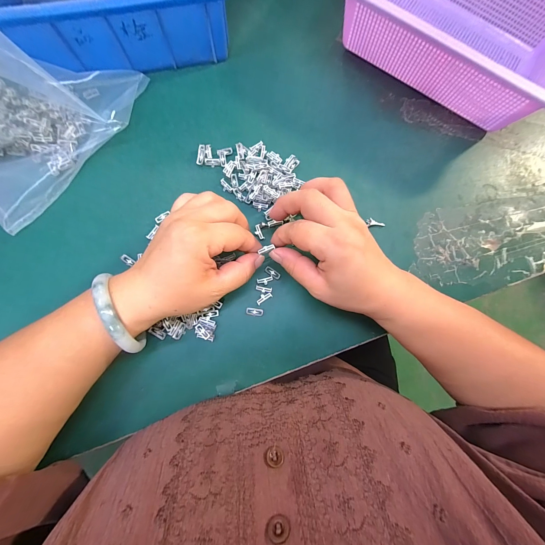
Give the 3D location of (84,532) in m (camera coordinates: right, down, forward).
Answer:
(-0.115, 0.159, 0.150)

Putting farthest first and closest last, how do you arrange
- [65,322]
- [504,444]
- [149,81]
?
[149,81] → [504,444] → [65,322]

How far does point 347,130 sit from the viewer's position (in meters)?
0.287

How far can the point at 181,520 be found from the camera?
14.5 cm

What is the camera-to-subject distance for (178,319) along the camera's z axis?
236 mm

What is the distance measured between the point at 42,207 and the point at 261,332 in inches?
10.15

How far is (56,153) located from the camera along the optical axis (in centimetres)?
26.0

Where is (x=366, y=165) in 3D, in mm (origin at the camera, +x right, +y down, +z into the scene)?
(107, -122, 280)

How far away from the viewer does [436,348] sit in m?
0.215

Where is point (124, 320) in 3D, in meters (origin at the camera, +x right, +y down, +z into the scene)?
(-0.106, 0.034, 0.177)

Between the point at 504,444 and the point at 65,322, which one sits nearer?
the point at 65,322

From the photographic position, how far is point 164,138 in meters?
0.275

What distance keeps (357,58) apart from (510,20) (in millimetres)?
193

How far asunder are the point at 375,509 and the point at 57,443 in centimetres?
25.7

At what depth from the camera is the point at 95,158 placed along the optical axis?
0.264 m

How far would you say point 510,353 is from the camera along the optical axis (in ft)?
0.679

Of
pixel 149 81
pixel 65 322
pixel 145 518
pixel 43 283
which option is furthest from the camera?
pixel 149 81

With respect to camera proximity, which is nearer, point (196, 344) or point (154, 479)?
point (154, 479)

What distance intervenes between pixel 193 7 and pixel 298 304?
0.305m

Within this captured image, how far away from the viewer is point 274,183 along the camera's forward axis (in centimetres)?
26.4

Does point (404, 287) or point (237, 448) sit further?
point (404, 287)

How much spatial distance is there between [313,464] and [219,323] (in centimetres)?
13.6

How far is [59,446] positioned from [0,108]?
12.74 inches
